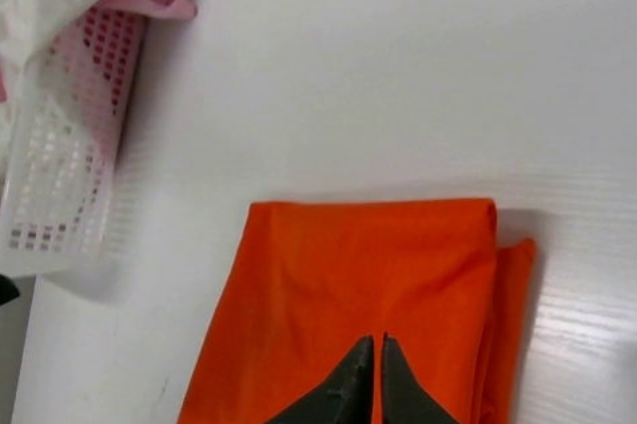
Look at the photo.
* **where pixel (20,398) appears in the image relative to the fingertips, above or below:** below
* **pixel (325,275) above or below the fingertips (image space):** above
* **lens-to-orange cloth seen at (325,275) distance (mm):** 339
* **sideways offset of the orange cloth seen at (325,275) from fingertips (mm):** left: 42
